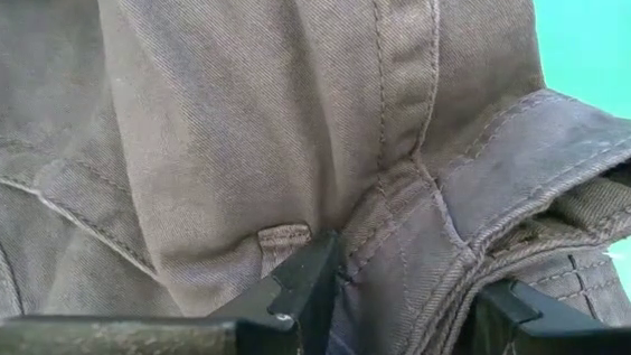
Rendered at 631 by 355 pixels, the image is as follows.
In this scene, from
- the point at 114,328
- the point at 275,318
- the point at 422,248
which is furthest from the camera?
the point at 422,248

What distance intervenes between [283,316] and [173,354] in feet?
0.08

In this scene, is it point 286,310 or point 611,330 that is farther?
point 286,310

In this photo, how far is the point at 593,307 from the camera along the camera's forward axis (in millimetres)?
78

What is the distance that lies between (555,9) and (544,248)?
11.6 centimetres

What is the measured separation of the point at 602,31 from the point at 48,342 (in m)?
0.19

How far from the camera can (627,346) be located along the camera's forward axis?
0.114 ft

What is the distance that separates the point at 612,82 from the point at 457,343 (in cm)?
12.8

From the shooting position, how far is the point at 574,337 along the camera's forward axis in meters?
0.04

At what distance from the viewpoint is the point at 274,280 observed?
72 millimetres

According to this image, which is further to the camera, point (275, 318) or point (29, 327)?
point (275, 318)

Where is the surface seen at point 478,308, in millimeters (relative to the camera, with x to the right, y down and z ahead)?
(31, 25, 67)

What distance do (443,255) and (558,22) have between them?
121mm

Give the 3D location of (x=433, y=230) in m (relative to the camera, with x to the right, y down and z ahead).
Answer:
(0.028, 0.012, 0.083)

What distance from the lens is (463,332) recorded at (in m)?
0.07

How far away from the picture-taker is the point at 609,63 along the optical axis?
13.5cm

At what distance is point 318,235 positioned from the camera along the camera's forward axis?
0.330 ft

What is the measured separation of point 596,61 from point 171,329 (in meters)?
0.17

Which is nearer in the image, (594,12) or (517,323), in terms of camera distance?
(517,323)

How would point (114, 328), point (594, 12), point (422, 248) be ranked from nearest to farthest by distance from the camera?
point (114, 328) → point (422, 248) → point (594, 12)

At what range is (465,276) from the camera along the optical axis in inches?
2.83

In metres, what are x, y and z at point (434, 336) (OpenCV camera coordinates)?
(0.025, 0.034, 0.074)

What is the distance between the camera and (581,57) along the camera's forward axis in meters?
0.14
